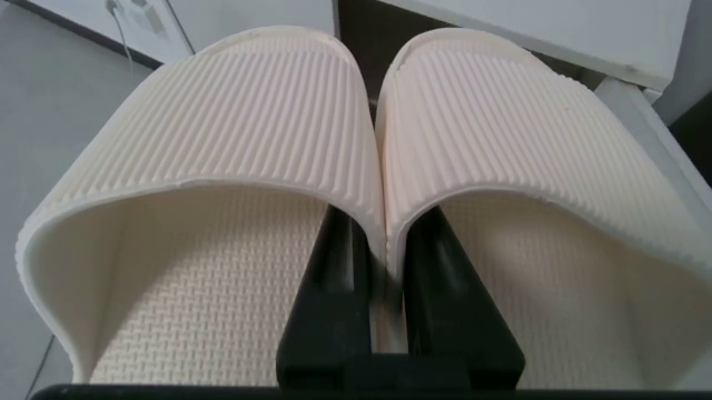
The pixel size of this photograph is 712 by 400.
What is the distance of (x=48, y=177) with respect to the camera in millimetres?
1289

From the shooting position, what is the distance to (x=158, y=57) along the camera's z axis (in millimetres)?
974
